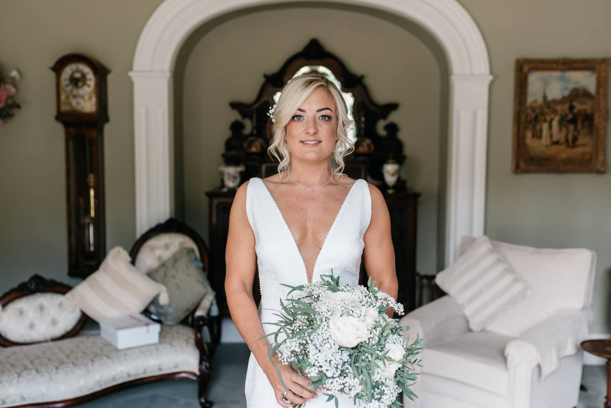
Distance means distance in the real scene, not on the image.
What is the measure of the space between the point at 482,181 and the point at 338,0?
1781 millimetres

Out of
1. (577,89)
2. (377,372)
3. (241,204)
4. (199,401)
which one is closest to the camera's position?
(377,372)

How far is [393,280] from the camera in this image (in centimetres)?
188

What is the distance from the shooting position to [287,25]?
5054 millimetres

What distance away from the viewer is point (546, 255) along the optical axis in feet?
12.2

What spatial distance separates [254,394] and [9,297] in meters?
2.46

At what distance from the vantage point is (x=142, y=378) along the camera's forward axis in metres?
3.53

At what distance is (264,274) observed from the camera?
1839 millimetres

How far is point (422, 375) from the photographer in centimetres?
342

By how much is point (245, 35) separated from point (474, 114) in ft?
6.67

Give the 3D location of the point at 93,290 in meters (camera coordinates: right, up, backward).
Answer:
(-1.38, -0.56, -3.87)

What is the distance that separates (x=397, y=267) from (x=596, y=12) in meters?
2.41

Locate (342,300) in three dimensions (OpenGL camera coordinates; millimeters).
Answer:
(94, -247, -1522)

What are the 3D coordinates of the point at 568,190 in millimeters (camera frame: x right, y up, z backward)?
(2007, 107, -4516)

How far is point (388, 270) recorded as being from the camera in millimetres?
1882

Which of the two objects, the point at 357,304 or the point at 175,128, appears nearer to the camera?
the point at 357,304

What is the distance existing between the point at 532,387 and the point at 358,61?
3.07m

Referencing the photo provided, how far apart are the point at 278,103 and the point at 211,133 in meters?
3.44

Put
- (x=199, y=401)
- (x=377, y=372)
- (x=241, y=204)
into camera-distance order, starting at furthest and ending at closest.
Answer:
1. (x=199, y=401)
2. (x=241, y=204)
3. (x=377, y=372)

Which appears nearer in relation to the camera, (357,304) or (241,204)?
(357,304)

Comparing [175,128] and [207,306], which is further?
[175,128]

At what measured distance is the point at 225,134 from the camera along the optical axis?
5.15m

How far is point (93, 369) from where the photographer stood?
3.34m
